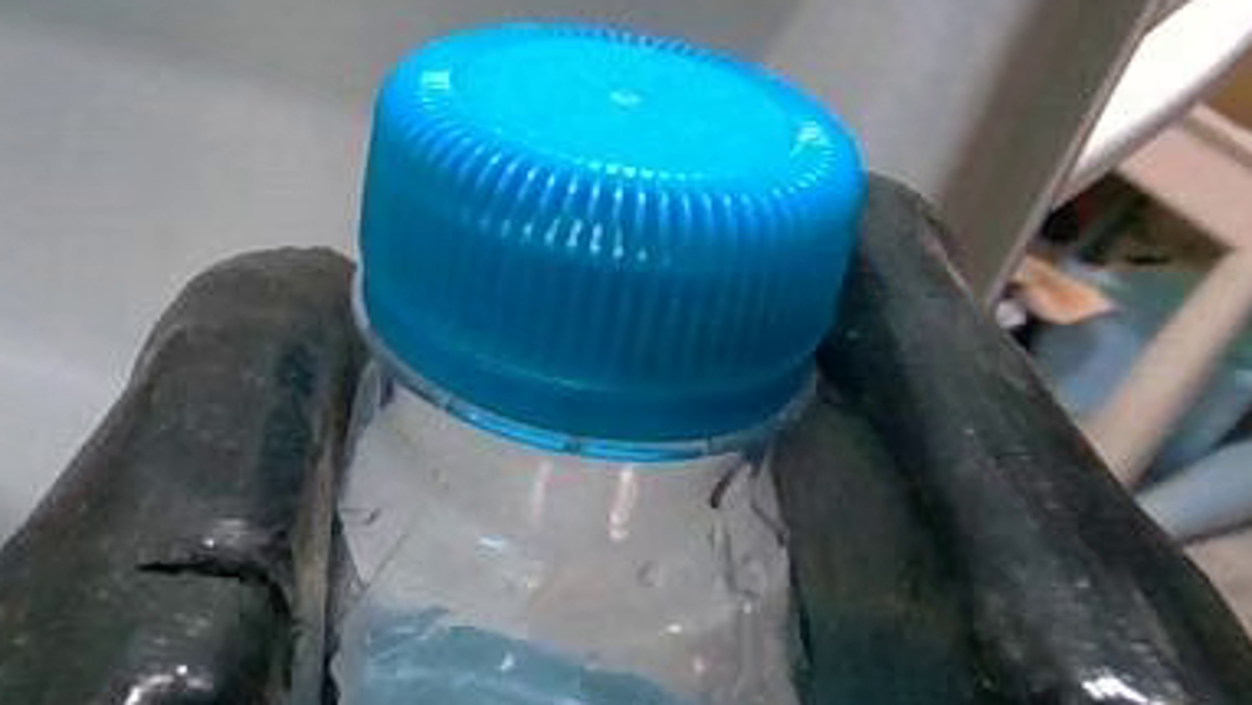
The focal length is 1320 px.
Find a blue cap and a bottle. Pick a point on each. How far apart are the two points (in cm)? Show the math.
Blue cap: pixel (604, 218), depth ≈ 6.7 cm
Bottle: pixel (640, 286), depth ≈ 6.8 cm
Difference across the image ≈ 0.4 cm
Depth difference = 6.8 - 6.7 = 0.1 cm
Total distance = √(difference across the image² + depth difference²) = √(0.4² + 0.1²) = 0.4 cm
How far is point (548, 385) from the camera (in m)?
0.070
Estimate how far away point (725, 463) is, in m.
0.076
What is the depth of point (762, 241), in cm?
6.8
